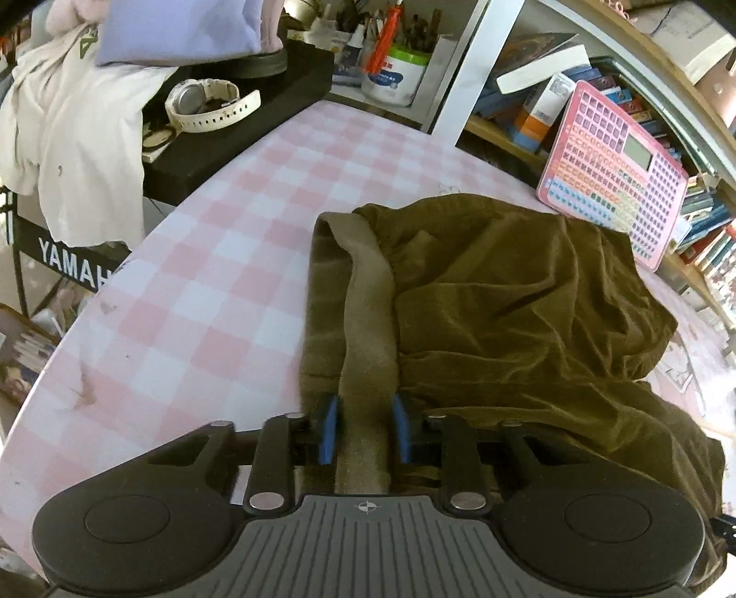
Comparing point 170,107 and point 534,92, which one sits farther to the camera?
point 534,92

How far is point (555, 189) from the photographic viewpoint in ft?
1.383

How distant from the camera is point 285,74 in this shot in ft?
1.087

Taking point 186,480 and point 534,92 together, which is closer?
point 186,480

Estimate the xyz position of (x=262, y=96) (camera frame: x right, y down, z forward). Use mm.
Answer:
(-112, -232, 294)

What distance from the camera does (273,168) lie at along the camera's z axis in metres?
0.288

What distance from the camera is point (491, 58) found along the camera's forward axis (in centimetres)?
33.7

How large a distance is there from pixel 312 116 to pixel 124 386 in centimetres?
38.2

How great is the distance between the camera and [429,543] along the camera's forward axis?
0.048 m

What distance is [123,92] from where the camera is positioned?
0.203m

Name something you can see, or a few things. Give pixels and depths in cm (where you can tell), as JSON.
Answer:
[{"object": "pink button board", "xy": [612, 175], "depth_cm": 40.4}, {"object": "white watch", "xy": [207, 104], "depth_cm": 27.8}, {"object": "pink checked table cover", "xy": [207, 275], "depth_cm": 20.0}, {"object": "draped white garment", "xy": [77, 137]}]

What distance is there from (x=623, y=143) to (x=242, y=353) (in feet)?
1.938

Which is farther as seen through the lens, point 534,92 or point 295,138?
point 534,92

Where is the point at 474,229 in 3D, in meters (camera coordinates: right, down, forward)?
(0.088, -0.073, 0.272)

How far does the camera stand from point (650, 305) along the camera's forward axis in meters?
0.351

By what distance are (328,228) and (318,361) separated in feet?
0.341

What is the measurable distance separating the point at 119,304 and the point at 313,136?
0.918 ft

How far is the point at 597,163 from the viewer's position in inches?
15.70
